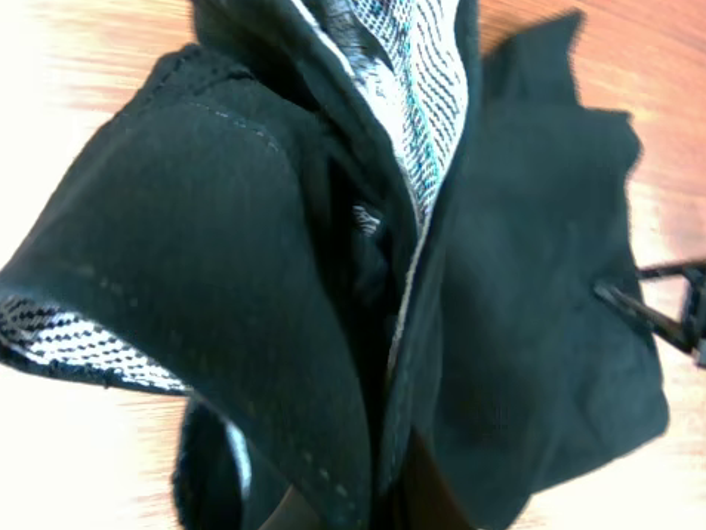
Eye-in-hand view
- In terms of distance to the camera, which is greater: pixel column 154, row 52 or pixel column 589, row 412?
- pixel column 589, row 412
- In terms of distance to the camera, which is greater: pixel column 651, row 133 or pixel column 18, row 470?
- pixel column 651, row 133
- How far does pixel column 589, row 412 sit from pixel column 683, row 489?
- approximately 151 mm
